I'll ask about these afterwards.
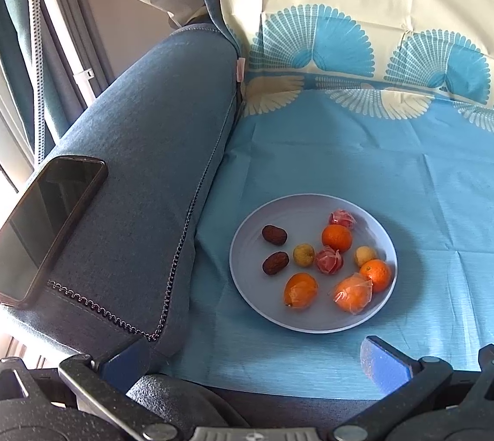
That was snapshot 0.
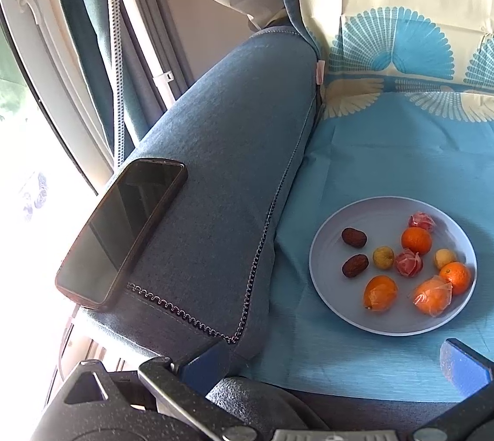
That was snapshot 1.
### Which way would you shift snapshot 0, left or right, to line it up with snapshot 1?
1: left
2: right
2

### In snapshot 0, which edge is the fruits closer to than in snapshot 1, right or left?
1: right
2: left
2

